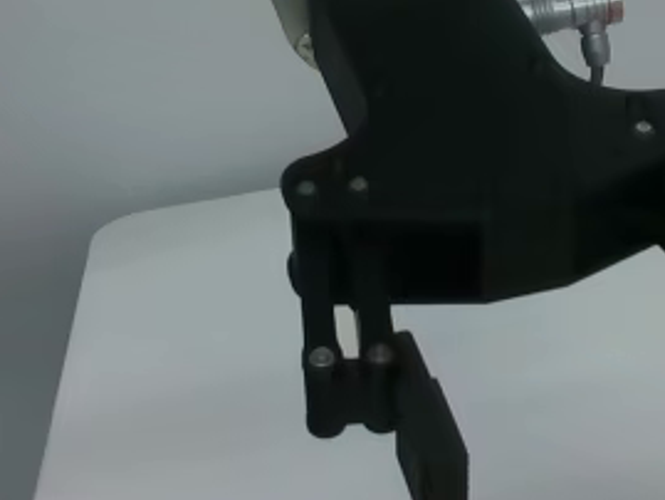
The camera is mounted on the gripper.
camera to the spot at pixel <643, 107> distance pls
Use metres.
Around 0.327m.

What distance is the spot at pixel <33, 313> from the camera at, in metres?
Around 0.871m.

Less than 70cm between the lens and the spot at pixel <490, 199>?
Yes.

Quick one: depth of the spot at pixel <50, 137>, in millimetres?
Around 827mm.

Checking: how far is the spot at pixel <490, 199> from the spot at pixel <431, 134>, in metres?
Around 0.020m.

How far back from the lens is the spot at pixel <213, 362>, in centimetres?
Around 65.6cm.

